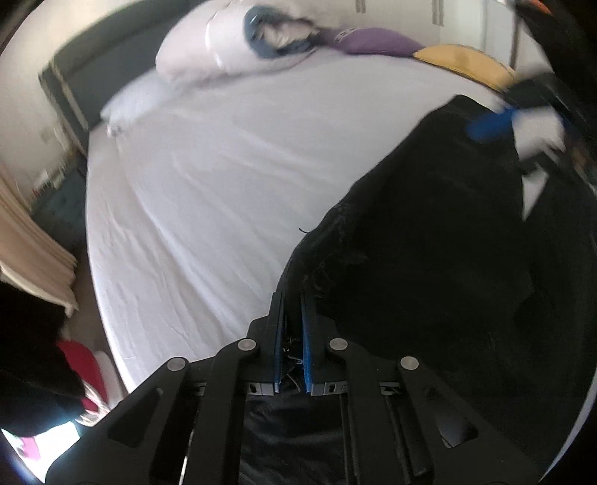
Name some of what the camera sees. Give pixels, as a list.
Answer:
- white sheet [224,187]

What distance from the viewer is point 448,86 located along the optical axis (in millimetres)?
427

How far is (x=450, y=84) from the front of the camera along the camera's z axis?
1.420 ft
